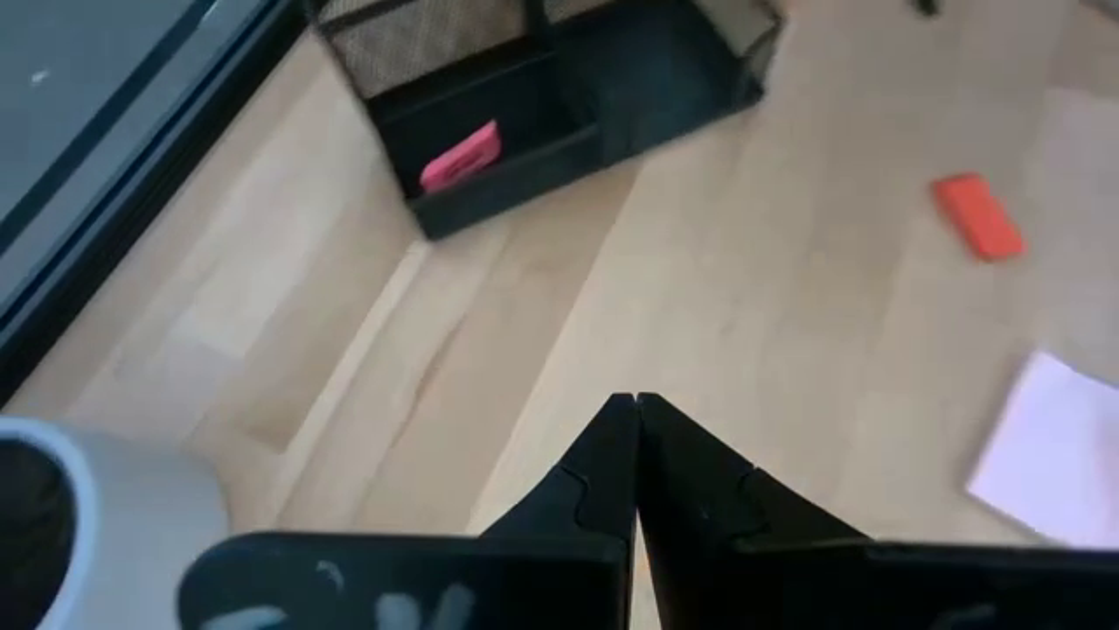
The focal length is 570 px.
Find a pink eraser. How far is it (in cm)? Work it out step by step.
Pixel: (458, 154)
Opposite edges: (424, 188), (498, 136)
Apparent span = sqrt((498 - 424)**2 + (188 - 136)**2) = 90 px
True span ~ 4.8 cm
Distance from the camera = focal length * true span / apparent span = 570 * 4.8 / 90 = 30.4 cm
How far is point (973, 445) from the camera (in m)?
0.247
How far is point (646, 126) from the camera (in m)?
0.311
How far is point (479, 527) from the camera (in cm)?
24.5
